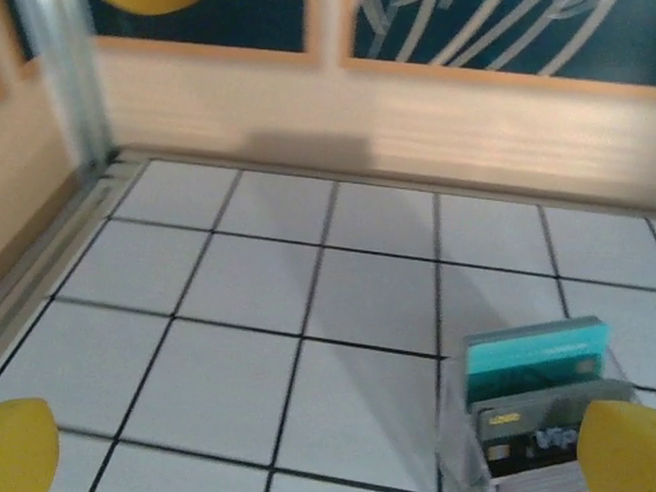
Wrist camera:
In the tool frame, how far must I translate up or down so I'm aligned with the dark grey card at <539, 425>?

Down: 14.7 centimeters.

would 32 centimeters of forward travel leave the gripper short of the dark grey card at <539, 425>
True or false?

False.

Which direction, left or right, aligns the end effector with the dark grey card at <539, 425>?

Right.

